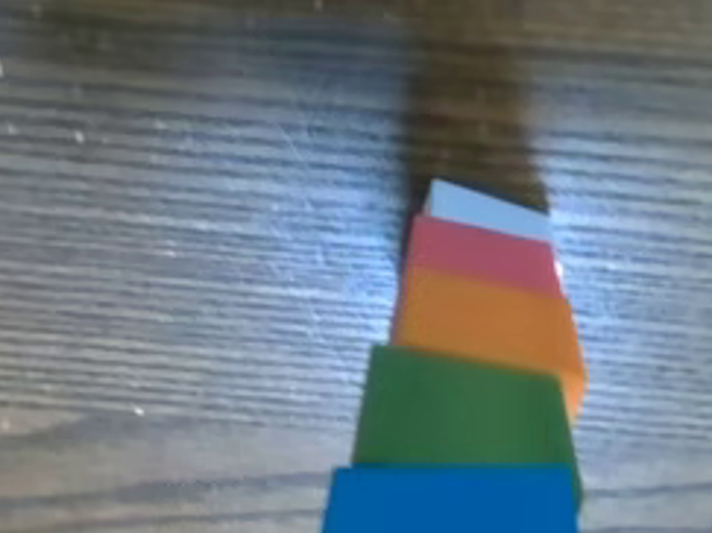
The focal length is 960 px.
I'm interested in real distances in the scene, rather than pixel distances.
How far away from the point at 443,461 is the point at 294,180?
0.10 m

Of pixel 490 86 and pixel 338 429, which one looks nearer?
pixel 490 86

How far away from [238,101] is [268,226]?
1.05 inches

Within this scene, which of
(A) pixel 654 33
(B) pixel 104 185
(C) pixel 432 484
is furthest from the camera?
(B) pixel 104 185

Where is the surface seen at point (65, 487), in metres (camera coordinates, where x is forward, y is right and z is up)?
(0.235, -0.070, -0.054)

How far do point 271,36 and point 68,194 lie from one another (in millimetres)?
55

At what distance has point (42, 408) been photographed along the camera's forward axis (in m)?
0.23

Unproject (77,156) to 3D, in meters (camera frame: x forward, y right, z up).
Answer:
(0.202, -0.056, 0.022)

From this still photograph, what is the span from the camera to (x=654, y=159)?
0.19 meters

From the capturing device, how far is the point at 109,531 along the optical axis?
0.24 metres

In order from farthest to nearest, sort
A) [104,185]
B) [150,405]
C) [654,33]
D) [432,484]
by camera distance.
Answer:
1. [150,405]
2. [104,185]
3. [654,33]
4. [432,484]

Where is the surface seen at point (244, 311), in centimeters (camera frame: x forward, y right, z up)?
(21.2, -2.4, -1.0)

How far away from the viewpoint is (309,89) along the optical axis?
7.58 inches

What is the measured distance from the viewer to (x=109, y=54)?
194 millimetres

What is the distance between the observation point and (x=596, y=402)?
0.701 ft

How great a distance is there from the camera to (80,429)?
8.99 inches

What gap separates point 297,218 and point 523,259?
5.8 centimetres

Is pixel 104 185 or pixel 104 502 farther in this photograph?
pixel 104 502

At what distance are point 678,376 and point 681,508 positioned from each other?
0.04 metres

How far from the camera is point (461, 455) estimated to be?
111 millimetres

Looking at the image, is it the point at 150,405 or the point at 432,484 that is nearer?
the point at 432,484

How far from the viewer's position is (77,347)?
0.720 feet

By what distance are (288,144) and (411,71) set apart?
0.03 m
